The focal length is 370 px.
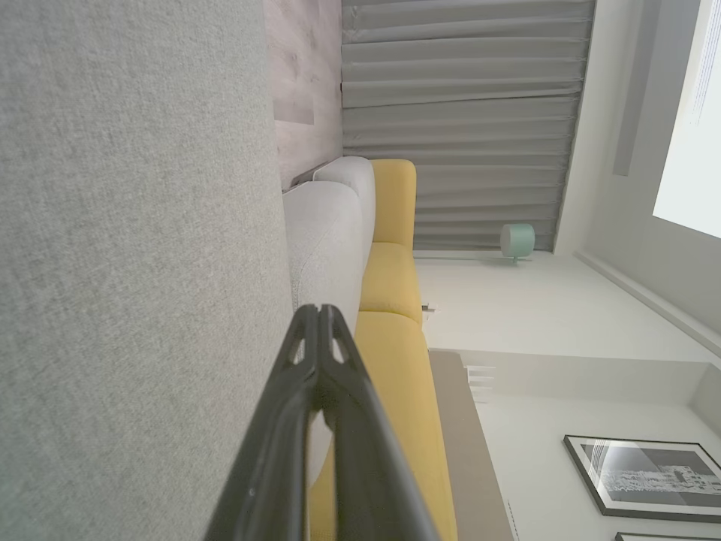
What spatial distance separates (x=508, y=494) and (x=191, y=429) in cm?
164.9

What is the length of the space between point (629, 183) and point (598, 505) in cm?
243.6

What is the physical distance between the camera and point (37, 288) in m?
0.10

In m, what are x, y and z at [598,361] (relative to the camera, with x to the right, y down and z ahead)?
(1.215, 0.467, 1.987)

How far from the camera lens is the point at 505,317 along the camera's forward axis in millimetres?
2394

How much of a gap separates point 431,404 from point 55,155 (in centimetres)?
128.0

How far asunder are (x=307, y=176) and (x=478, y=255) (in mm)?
2124

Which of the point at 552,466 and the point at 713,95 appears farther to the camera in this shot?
the point at 713,95

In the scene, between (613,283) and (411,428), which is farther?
(613,283)

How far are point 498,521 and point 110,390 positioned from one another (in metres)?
1.30

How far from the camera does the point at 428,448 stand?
1047 mm

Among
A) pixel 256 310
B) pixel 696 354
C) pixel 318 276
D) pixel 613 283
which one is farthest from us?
pixel 613 283

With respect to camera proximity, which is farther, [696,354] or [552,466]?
[696,354]

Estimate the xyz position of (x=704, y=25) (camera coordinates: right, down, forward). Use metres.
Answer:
(1.952, -1.392, 2.232)

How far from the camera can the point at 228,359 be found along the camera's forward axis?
9.01 inches

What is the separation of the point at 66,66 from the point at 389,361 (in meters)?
1.38

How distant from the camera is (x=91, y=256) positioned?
0.12 m

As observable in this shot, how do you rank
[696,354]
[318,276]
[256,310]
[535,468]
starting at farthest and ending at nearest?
[696,354] > [535,468] > [318,276] > [256,310]

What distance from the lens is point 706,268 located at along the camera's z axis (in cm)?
229.5

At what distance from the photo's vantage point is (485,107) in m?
3.21

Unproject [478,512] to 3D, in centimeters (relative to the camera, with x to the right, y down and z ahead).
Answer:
(36.1, 73.8, 112.0)

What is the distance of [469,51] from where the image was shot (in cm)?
307.6

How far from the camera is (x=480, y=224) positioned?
357.1 cm
